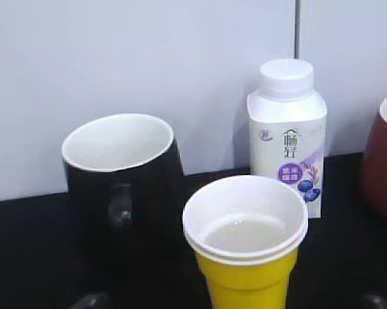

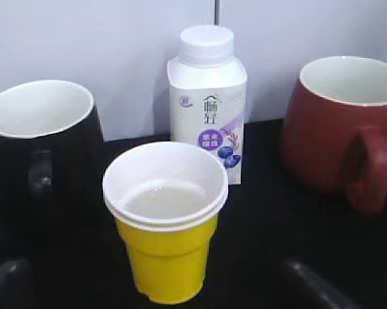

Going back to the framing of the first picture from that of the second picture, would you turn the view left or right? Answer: Left.
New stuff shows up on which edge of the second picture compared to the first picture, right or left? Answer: Right.
